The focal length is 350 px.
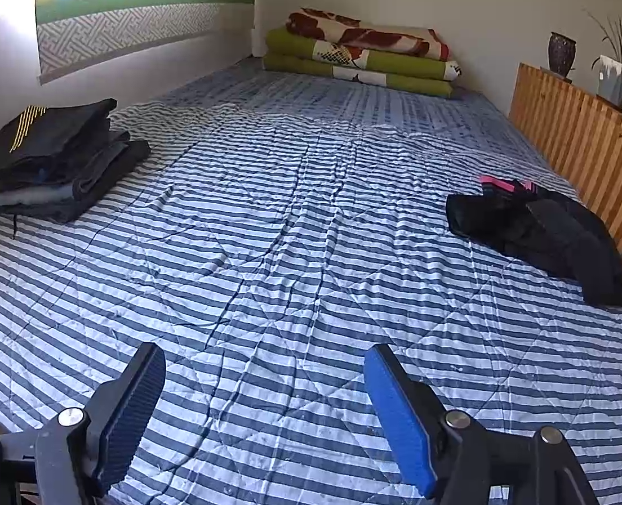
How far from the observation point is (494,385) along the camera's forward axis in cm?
32.5

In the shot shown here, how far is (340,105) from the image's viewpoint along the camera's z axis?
3.522 feet

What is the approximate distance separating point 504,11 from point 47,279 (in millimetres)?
2224

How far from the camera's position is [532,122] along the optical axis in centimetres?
108.4

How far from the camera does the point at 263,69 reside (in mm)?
1543

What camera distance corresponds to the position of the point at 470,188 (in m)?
0.656

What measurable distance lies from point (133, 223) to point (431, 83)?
1.369 metres

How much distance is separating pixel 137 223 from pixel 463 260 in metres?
0.500

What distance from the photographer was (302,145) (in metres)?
0.747

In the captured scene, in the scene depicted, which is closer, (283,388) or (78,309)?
(283,388)

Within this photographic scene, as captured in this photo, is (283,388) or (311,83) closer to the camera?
(283,388)

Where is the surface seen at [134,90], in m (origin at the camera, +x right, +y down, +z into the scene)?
(-0.573, -0.552, 0.970)

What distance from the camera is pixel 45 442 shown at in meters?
0.054

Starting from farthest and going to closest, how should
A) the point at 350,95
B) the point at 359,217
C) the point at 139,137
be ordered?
the point at 350,95
the point at 139,137
the point at 359,217

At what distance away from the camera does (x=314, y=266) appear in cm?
45.0

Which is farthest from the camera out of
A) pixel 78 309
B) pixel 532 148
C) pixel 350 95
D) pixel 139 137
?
pixel 350 95

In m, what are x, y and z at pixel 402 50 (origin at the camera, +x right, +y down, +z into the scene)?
(0.425, -0.867, 1.298)

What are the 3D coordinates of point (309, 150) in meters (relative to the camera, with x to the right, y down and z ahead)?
(0.000, -0.220, 0.732)

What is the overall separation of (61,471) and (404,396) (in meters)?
0.089

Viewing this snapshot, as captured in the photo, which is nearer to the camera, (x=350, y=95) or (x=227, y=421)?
(x=227, y=421)

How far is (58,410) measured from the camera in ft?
0.826

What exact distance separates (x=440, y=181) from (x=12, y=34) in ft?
3.297

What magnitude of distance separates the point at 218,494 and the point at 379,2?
2079 mm
